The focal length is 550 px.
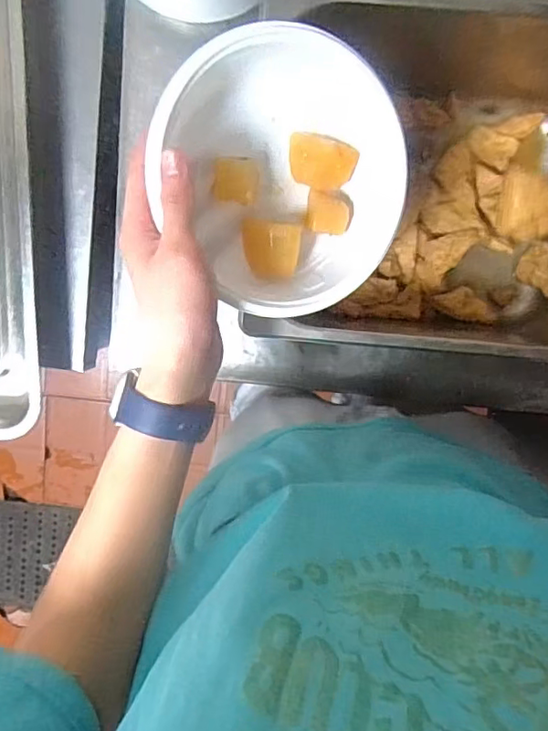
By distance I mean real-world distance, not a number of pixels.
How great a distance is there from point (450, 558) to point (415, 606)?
4.1 cm

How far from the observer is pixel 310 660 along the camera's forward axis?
22.8 cm

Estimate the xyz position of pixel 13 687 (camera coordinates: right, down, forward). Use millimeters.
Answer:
(-133, 164, 283)

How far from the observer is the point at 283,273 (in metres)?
0.404

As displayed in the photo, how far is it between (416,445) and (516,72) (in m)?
0.393

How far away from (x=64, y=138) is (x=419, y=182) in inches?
14.41

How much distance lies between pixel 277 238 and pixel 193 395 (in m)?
0.135

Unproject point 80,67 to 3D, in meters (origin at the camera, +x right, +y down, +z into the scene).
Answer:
(-0.195, -0.301, 0.559)

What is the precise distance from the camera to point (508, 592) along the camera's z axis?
0.275 metres

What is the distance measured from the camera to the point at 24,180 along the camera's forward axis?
1.705 ft

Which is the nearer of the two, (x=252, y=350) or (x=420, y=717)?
(x=420, y=717)

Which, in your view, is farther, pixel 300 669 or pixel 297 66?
pixel 297 66

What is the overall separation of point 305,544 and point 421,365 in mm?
349

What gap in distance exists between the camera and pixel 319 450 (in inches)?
16.98

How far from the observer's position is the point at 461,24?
1.823ft

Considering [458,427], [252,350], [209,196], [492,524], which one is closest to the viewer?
[492,524]

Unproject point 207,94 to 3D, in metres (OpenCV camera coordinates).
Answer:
(-0.043, -0.174, 0.356)

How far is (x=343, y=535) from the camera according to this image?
1.005 ft

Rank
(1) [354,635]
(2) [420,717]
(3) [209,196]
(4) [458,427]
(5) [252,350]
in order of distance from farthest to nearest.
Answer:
1. (5) [252,350]
2. (4) [458,427]
3. (3) [209,196]
4. (1) [354,635]
5. (2) [420,717]

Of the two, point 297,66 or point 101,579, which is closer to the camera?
point 101,579

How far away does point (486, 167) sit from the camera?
53.9 centimetres

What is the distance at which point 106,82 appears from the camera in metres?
0.558

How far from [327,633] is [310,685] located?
0.029 m
